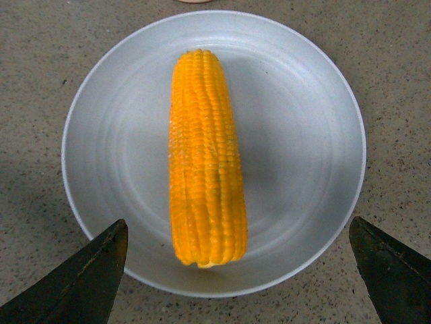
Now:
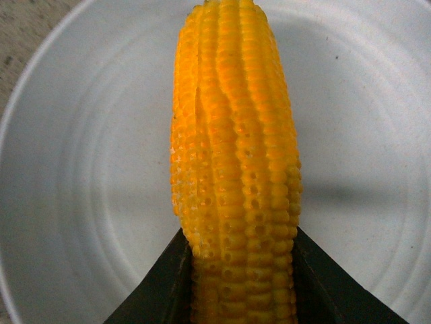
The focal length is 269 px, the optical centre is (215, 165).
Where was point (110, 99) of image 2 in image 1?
[129, 100]
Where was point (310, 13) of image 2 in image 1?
[248, 47]
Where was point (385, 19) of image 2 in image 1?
[290, 49]
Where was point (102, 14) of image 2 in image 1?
[125, 52]
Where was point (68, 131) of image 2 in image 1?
[103, 119]
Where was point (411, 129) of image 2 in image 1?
[312, 111]
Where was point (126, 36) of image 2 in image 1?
[138, 64]
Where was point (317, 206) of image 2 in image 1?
[256, 159]
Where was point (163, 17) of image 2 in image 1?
[161, 53]
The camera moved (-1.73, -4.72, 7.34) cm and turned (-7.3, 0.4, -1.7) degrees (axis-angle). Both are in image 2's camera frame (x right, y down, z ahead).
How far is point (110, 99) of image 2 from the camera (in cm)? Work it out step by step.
Match in image 1: (129, 100)
Lens distortion: small
Without the rotation = (129, 100) rotated by (7.3, -0.4, 1.7) degrees = (126, 59)
Shift in y = 59 - 99 = -40 px
Pixels from centre = 59 - 165 = -106 px
Depth = (focal length * move down - pixels from centre * move ahead) / shift = (269 * (-4.72) - (-106) * 7.34) / (-40) = (-1269.68 - (-778.04)) / (-40) = -491.64 / (-40) = 12.3 cm
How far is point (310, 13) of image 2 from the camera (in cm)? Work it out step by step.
Match in image 1: (248, 47)
Lens distortion: small
Without the rotation = (248, 47) rotated by (7.3, -0.4, 1.7) degrees = (253, 5)
Shift in x = 253 - 310 = -57 px
Pixels from centre = 253 - 215 = 38 px
Depth = (focal length * move right - pixels from centre * move ahead) / shift = (269 * (-1.73) - 38 * 7.34) / (-57) = (-465.37 - 278.92) / (-57) = -744.29 / (-57) = 13.1 cm
